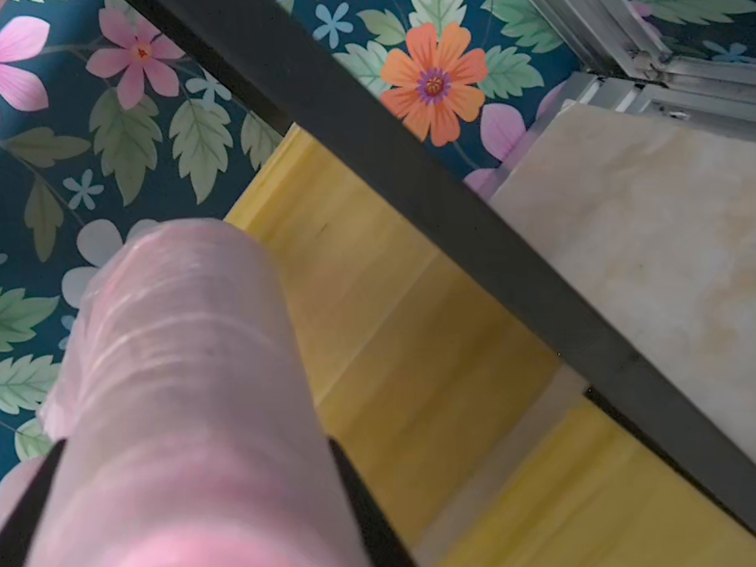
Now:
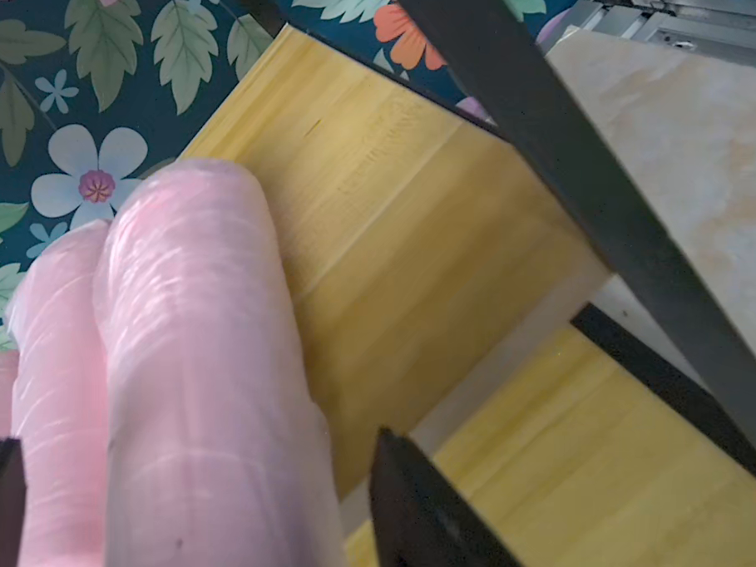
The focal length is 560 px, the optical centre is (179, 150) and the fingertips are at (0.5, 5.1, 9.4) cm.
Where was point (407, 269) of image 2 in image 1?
[411, 375]
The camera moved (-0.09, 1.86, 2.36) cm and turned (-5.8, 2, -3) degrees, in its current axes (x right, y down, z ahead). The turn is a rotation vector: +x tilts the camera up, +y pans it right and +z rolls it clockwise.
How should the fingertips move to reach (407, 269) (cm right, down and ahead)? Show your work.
Same point in image 1: (411, 375)
Lens distortion: small, but non-square pixels can throw off triangulation
Depth by eye: about 14.7 cm
Right of the camera: about 6.0 cm
Down from the camera: about 2.9 cm
Offset = (right, down, depth) - fingertips = (6.0, 2.9, 14.7) - (0.5, 5.1, 9.4) = (5.5, -2.2, 5.3) cm
Would the fingertips close on that exact spot? no
